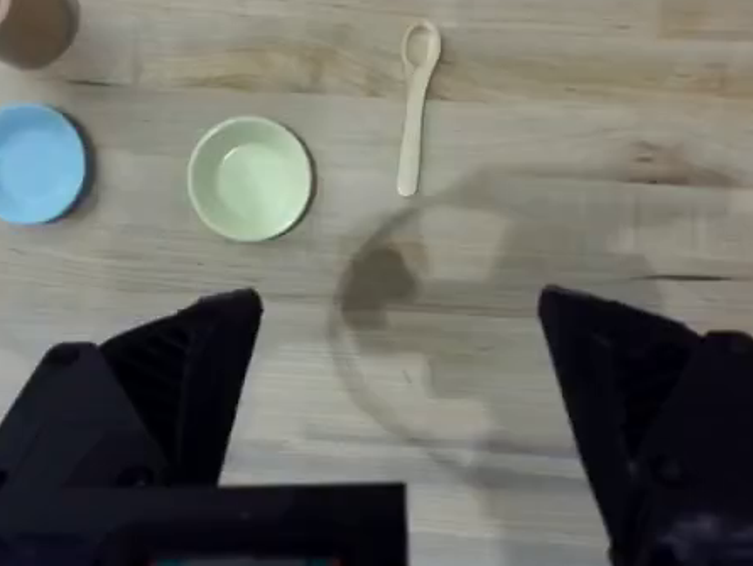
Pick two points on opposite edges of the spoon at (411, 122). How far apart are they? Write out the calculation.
True size ~ 11.0 cm
Edges: (403, 194), (424, 21)
Size in the image = sqrt((424 - 403)**2 + (194 - 21)**2) = 174 px
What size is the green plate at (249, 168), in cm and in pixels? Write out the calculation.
True size ~ 8.0 cm
Edges: (189, 179), (313, 179)
Size in the image = 313 - 189 = 124 px
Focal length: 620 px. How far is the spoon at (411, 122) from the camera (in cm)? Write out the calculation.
Depth = focal length * true size / size in the image = 620 * 11.0 / 174 = 39.2 cm
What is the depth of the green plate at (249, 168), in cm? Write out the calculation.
Depth = focal length * true size / size in the image = 620 * 8.0 / 124 = 40.0 cm
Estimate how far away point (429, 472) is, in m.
0.404
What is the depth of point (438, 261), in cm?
39.8
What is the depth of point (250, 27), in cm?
39.8
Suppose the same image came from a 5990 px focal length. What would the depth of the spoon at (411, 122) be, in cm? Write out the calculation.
Depth = focal length * true size / size in the image = 5990 * 11.0 / 174 = 378.7 cm
